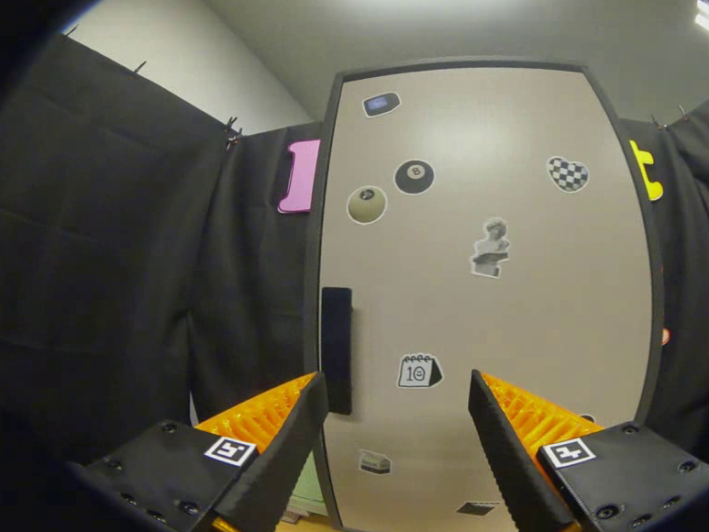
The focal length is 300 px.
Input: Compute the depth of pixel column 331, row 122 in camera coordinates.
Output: 34.5 centimetres
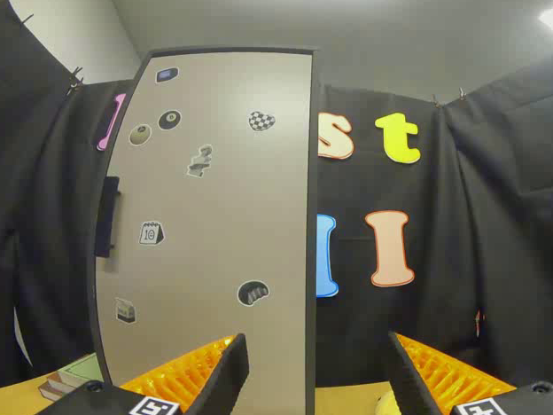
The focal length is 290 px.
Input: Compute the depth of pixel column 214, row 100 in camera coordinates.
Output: 48.0 centimetres
